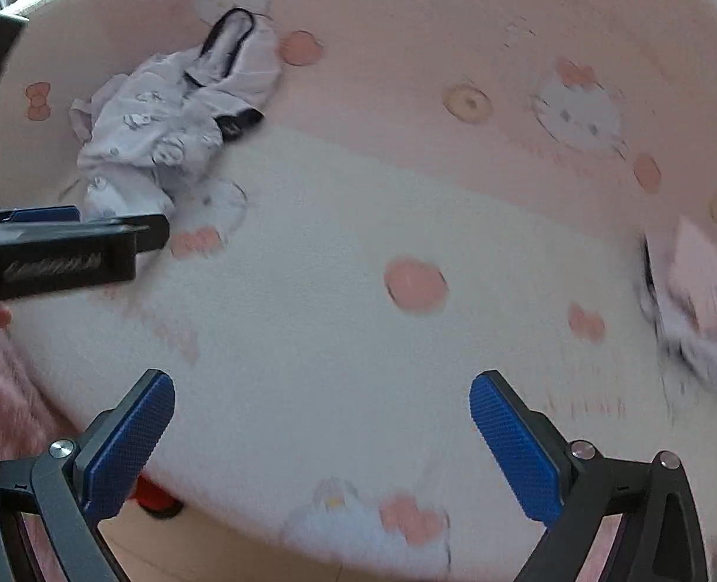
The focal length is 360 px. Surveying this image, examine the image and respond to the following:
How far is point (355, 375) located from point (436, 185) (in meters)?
0.259

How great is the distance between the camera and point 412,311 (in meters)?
0.335

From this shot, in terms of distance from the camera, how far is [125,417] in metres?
0.076

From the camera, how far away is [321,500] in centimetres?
24.2

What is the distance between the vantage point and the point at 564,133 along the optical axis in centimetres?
49.4

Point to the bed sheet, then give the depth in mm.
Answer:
(380, 216), 389 mm

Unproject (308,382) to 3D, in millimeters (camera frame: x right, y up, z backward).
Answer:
(-40, -75, -288)

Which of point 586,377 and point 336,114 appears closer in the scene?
point 586,377

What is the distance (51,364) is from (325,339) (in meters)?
0.271

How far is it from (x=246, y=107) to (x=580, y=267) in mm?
495

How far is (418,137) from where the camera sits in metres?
0.472

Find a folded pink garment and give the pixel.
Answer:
(712, 298)

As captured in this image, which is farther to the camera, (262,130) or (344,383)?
(262,130)

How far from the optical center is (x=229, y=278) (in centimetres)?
32.6

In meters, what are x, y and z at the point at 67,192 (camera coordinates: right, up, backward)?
(-0.387, 0.131, -0.354)

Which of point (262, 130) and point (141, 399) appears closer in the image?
point (141, 399)

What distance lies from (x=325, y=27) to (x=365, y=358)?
20.62 inches

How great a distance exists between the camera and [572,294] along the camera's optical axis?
375 millimetres

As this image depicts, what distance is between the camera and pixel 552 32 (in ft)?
1.301
